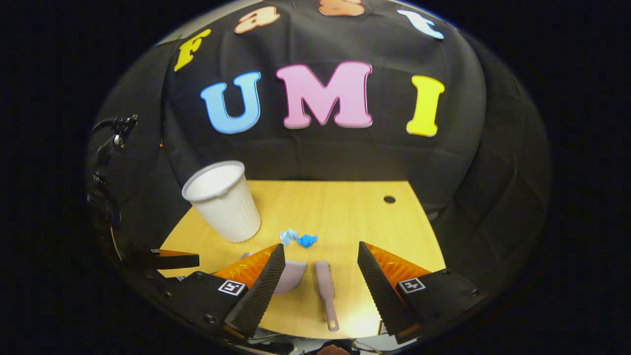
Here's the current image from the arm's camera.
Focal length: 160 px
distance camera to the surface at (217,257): 43.6 cm
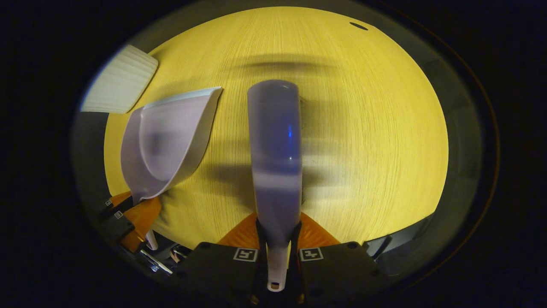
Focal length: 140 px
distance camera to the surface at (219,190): 14.8 cm
